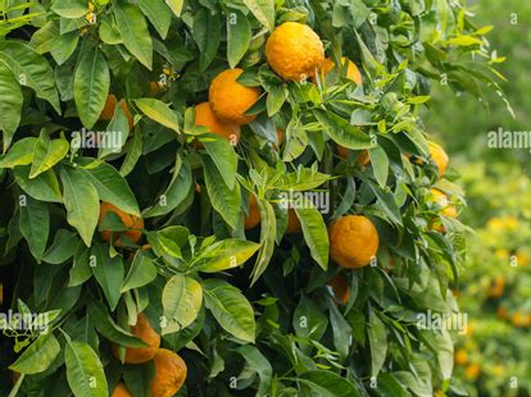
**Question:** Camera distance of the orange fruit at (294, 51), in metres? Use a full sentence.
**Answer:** The camera is separated from the orange fruit at (294, 51) by 1.97 metres.

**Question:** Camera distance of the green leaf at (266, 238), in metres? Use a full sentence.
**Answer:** The camera is separated from the green leaf at (266, 238) by 1.95 metres.

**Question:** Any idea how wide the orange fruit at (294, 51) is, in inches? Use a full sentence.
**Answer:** The orange fruit at (294, 51) is roughly 3 inches across.

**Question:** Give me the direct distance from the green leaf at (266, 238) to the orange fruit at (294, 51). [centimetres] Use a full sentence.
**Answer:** The segment joining the green leaf at (266, 238) and the orange fruit at (294, 51) has a length of 24 centimetres.

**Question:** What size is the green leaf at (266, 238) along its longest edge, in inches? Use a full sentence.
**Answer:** The object referred to as the green leaf at (266, 238) is roughly 4 inches long.

